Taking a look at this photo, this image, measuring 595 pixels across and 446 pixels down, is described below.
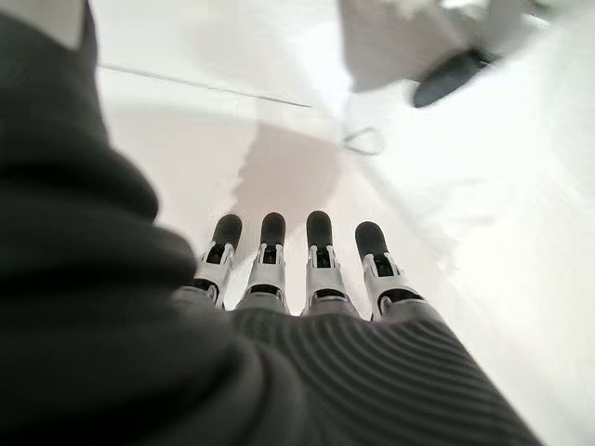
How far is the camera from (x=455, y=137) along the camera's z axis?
1.586 feet

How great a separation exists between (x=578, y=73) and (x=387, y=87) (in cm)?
27.5

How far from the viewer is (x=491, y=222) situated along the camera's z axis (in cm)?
50.4

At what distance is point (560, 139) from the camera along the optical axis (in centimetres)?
43.0

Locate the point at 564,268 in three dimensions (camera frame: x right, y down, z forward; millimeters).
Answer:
(520, 80, 482)

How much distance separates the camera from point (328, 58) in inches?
20.28

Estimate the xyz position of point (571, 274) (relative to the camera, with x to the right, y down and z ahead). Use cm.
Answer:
(53.2, 9.0, 48.0)

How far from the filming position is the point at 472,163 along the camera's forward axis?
1.593 feet

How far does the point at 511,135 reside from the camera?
1.485ft

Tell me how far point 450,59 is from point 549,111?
0.176 m

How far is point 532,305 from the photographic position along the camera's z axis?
0.517 m

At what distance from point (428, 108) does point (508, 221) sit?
0.820 ft

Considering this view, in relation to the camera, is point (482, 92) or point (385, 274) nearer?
point (385, 274)

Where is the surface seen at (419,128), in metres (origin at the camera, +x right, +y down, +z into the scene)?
(0.264, -0.173, 0.498)

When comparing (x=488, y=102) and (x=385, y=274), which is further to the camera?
(x=488, y=102)

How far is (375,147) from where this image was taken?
534 mm

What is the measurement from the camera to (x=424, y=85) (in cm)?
45.3

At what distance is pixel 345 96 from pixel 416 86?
12.0 centimetres

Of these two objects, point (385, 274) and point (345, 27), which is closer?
point (385, 274)

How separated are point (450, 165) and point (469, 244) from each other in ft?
0.519

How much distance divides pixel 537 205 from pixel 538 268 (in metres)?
0.121
